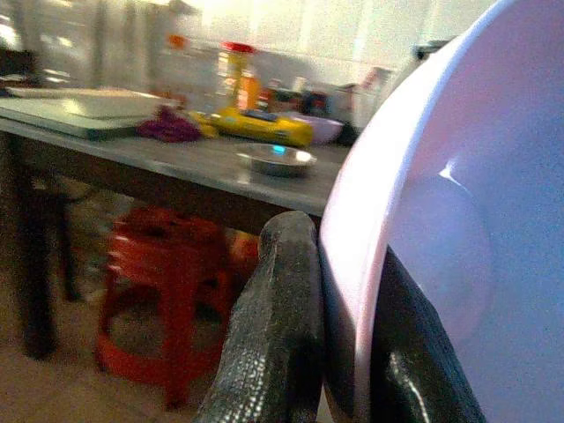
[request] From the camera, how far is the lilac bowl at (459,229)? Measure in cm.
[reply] about 13.3 centimeters
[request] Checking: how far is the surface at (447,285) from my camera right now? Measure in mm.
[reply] about 134 millimeters
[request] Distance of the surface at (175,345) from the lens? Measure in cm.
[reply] about 90.0 centimeters
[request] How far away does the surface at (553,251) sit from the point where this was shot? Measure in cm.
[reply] about 13.4 centimeters
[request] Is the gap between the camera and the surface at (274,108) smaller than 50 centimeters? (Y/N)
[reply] N
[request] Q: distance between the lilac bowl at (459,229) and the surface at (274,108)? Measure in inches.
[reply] about 39.0 inches
